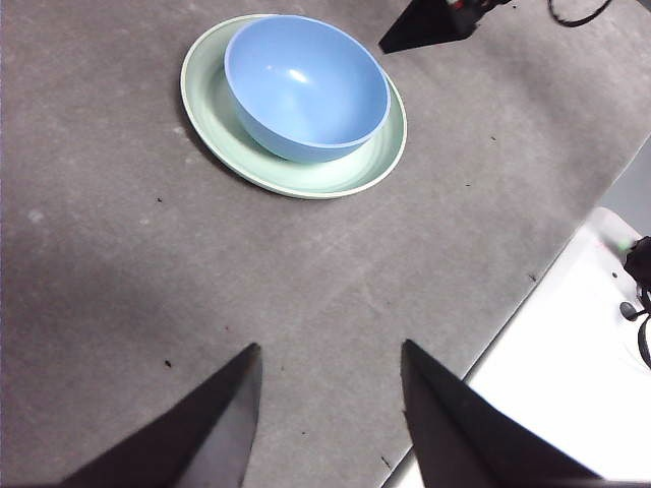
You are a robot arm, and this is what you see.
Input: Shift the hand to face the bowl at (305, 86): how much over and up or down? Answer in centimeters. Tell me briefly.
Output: That's 2.7 cm to the left and 5.8 cm up.
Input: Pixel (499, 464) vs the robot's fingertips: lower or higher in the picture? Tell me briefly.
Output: Pixel (499, 464) is lower in the picture.
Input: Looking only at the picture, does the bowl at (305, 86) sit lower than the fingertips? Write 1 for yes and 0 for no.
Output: 0.
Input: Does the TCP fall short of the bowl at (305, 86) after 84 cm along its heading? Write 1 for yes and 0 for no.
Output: 0
